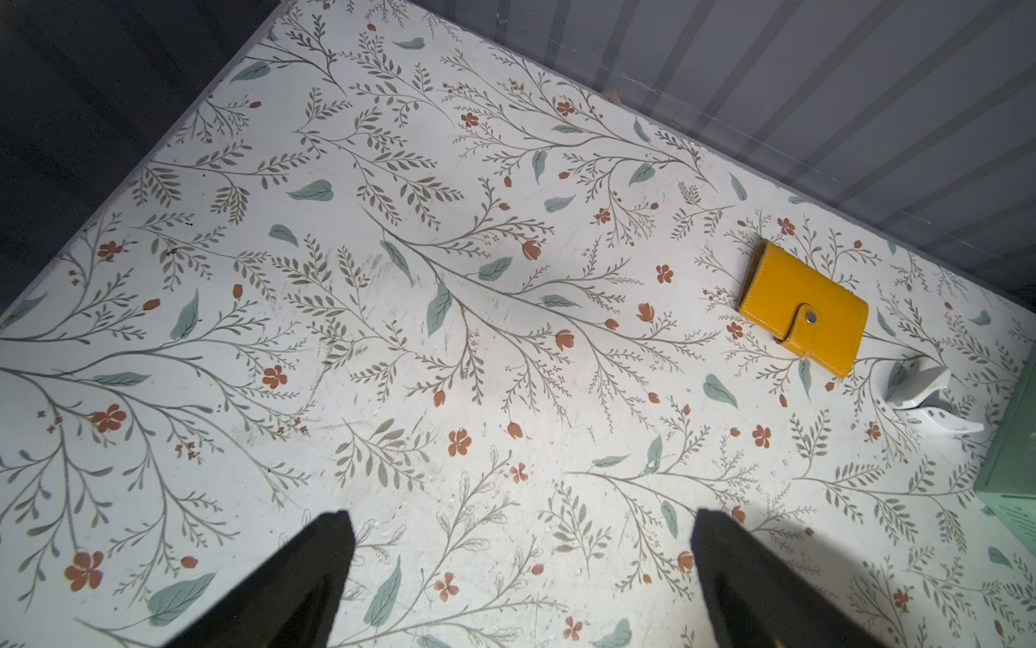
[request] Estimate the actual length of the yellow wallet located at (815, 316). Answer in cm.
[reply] 10.7 centimeters
